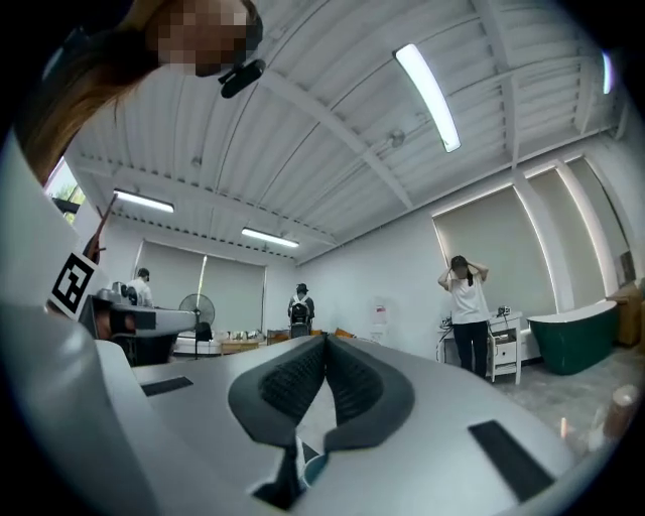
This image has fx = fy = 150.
[request] Which is nearer to us in this shot, the surface at <347, 207> or the surface at <427, 258>?
[reply] surface at <427, 258>
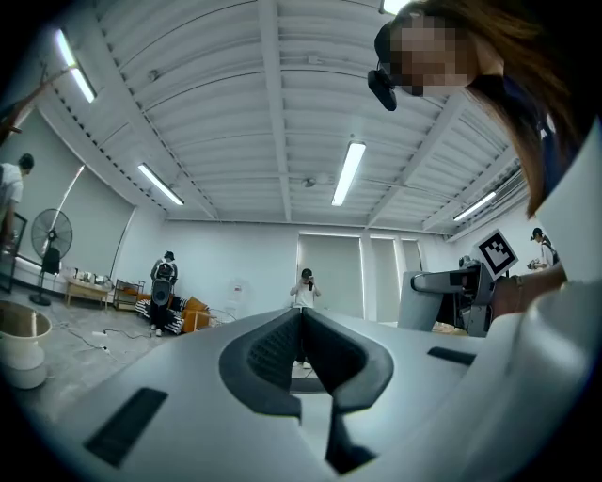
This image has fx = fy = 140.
[request] Which is nearer to us in this shot, the surface at <232, 296> or the surface at <201, 175>?
[reply] surface at <201, 175>
